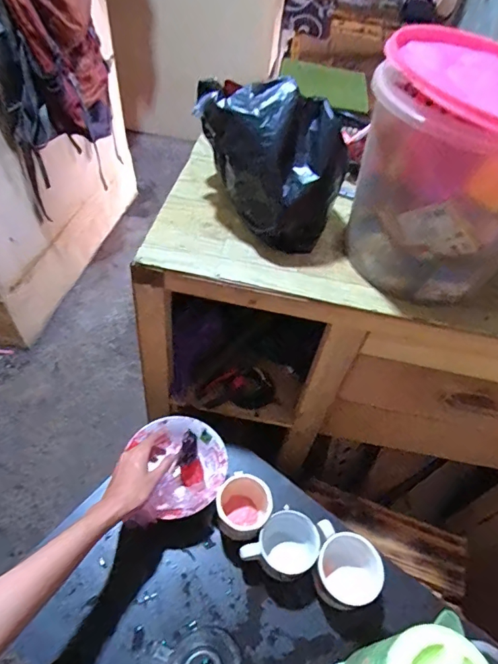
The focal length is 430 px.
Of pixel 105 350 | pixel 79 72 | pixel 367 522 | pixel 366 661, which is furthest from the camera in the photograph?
pixel 105 350

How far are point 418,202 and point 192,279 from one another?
29.9 centimetres

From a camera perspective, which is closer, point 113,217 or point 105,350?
point 105,350

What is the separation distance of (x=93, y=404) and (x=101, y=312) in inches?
16.34

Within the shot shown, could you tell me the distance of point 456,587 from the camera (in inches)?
28.96

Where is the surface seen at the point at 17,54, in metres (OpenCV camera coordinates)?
(-0.668, -0.798, 1.252)

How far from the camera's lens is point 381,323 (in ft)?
1.940

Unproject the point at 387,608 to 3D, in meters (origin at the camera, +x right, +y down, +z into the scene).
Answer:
(0.190, 0.380, 0.598)

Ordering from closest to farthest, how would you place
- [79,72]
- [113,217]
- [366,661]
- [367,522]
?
[366,661]
[367,522]
[79,72]
[113,217]

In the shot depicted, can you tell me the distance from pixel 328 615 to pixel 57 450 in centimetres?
115.7

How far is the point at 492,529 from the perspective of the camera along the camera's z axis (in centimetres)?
91.3

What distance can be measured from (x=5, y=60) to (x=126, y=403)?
1108mm

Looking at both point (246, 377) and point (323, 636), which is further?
point (246, 377)

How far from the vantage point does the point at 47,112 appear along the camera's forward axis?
4.349 feet

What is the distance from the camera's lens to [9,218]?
1.451m

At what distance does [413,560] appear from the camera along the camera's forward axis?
754 mm

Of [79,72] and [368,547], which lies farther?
[79,72]

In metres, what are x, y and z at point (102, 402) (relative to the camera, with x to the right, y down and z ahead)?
(-0.529, 0.254, 1.571)

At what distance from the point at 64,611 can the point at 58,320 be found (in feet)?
4.503

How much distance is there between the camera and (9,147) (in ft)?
4.545

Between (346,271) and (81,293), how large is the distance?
150.6 cm

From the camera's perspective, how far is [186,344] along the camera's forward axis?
0.811 metres

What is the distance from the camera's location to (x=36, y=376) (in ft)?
5.275
